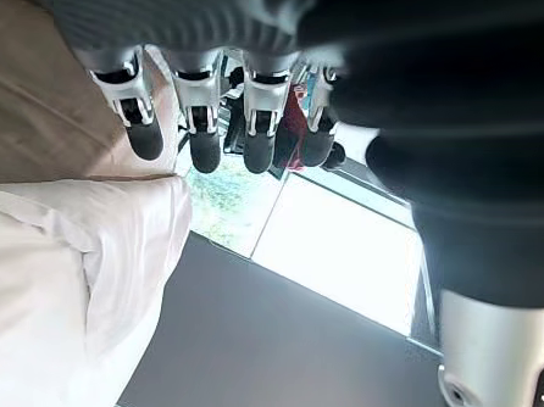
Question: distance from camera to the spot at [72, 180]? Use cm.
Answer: It's about 42.2 centimeters away.

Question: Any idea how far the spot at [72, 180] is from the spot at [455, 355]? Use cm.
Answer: Around 42.3 centimeters.

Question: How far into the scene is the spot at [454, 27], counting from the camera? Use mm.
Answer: Close to 58 millimeters.

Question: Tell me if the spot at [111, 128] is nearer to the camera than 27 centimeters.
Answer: nope

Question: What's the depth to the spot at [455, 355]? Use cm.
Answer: I'd estimate 10.7 centimeters.

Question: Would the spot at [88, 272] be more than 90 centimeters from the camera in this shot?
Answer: nope

